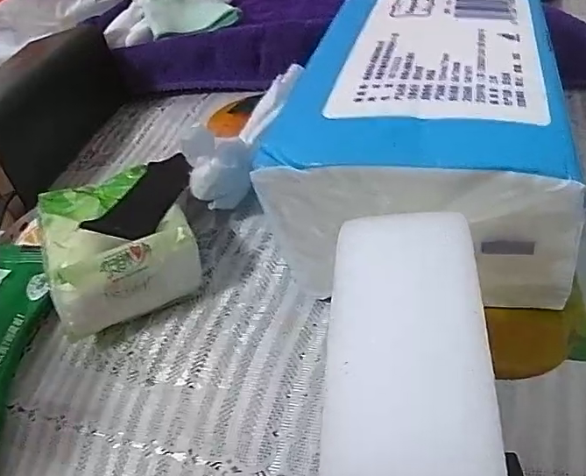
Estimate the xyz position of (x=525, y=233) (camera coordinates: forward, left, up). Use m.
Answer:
(0.135, -0.062, 0.002)

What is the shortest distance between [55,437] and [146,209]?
89 mm

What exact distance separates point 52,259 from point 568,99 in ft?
0.80

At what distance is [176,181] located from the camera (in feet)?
0.73

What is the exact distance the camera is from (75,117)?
30.5 centimetres

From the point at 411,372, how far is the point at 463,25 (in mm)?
149

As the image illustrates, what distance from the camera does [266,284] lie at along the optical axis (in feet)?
0.63

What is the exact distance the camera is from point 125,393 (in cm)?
17.0

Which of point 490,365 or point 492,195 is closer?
point 490,365

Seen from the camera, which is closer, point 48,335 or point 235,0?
point 48,335

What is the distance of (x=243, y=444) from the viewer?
14.6 cm

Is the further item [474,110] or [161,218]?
[161,218]

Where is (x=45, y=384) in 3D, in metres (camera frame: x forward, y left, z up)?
(0.184, 0.096, -0.049)

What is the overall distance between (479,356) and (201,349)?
111mm

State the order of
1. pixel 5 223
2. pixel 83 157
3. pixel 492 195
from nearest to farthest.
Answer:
1. pixel 492 195
2. pixel 5 223
3. pixel 83 157

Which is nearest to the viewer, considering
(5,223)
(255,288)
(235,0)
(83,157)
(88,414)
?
(88,414)

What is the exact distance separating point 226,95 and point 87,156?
0.09 metres

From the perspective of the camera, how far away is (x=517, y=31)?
6.96 inches

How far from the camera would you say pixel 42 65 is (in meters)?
0.28

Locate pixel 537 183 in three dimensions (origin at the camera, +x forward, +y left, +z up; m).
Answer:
(0.123, -0.059, 0.015)

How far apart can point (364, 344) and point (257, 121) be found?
0.529ft

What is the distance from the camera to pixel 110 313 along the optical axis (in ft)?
0.59

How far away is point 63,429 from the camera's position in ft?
0.55
